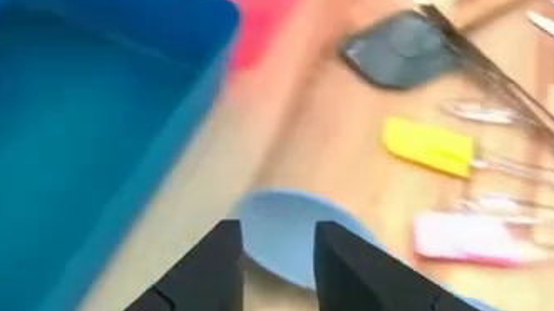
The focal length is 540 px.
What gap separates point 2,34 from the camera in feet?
1.220

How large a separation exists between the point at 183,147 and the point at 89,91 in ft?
0.268

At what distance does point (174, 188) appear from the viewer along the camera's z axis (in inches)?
13.06

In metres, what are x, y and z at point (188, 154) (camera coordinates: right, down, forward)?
(-0.058, -0.001, 0.347)

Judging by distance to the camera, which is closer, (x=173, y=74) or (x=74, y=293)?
(x=74, y=293)

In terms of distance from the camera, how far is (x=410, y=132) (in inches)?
15.10

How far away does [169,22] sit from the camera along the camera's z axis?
1.190 feet

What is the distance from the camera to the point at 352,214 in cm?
34.2

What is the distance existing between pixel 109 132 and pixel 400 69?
220 millimetres

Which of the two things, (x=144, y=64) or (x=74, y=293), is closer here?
(x=74, y=293)

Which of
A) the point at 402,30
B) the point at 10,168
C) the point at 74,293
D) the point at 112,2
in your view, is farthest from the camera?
the point at 402,30

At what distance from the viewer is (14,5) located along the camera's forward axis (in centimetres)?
37.9

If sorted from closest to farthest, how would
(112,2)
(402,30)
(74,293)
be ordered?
(74,293), (112,2), (402,30)

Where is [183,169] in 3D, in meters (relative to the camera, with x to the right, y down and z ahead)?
(-0.060, 0.009, 0.340)

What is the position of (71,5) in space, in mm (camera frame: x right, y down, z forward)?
(-152, -110, 385)

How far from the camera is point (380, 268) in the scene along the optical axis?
0.084 m

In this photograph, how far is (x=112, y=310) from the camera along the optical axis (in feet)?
0.932

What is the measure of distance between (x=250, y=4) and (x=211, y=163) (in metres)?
0.160

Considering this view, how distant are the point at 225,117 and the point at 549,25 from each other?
303mm

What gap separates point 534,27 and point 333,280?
17.96 inches

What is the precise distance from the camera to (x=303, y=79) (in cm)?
40.1

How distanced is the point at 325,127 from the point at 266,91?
0.163ft
